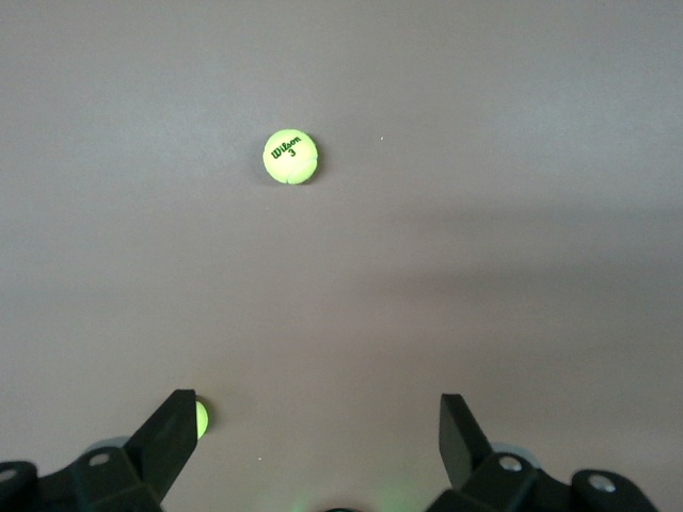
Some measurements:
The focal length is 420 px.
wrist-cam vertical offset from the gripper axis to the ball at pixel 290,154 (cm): up: 16.1
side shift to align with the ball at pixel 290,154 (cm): left: 5.6
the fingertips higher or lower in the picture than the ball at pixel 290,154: lower
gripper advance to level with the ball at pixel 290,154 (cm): 35.1
